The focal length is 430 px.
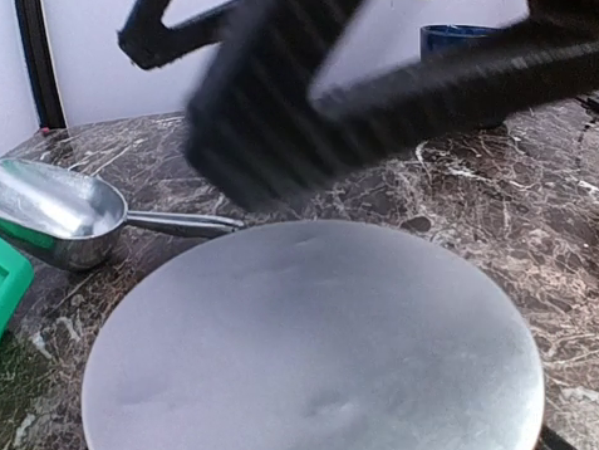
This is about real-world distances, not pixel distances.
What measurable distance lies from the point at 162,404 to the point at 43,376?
12.8cm

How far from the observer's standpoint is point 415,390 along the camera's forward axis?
0.212 feet

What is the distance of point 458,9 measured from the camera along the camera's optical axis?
0.486 metres

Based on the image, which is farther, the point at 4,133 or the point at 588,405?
the point at 4,133

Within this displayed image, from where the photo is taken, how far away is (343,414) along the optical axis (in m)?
0.063

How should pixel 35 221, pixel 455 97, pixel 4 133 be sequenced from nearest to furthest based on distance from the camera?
1. pixel 455 97
2. pixel 35 221
3. pixel 4 133

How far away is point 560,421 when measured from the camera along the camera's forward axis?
11.5 cm

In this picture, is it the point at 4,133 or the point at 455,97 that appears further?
the point at 4,133

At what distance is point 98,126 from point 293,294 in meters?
0.503

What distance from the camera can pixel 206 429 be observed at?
0.204ft

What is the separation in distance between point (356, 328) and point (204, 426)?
0.104 feet

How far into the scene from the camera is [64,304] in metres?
0.195

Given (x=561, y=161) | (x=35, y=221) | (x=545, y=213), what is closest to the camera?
(x=35, y=221)

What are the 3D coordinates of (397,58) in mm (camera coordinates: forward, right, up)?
(527, 128, 218)

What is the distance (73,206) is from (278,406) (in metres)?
0.204

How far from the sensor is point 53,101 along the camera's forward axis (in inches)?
22.64

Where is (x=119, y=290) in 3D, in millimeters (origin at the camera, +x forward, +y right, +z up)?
(203, -90, -34)

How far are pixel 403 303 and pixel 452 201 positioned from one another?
186 millimetres

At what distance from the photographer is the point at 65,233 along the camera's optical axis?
20.5 centimetres

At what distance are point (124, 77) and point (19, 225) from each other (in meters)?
0.461

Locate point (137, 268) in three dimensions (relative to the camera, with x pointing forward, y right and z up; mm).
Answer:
(220, -87, -24)

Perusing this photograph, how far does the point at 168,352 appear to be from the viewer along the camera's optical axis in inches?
2.93

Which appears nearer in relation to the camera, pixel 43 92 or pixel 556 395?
pixel 556 395
